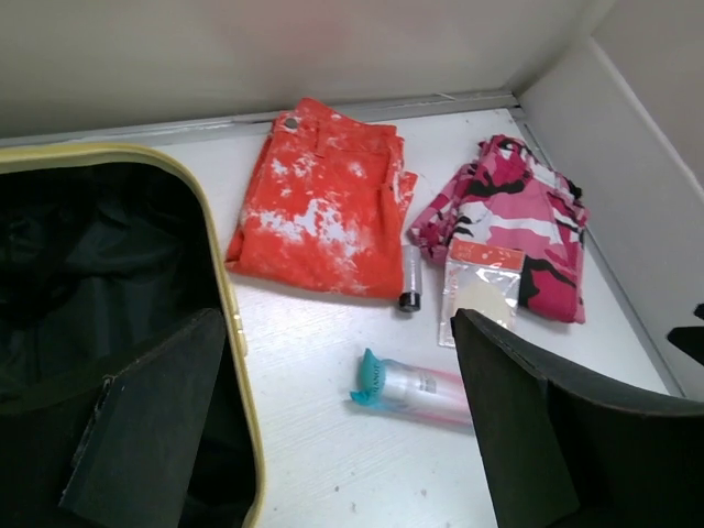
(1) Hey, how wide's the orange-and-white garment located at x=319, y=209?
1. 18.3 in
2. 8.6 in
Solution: 2
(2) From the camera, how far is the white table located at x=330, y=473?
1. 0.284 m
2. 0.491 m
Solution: 2
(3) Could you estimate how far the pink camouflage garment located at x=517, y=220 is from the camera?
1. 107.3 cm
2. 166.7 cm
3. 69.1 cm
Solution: 3
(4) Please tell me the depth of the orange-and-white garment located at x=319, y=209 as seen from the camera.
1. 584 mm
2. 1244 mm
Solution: 1
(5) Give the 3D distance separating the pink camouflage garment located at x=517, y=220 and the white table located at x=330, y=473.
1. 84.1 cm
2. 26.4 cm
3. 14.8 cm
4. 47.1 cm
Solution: 4
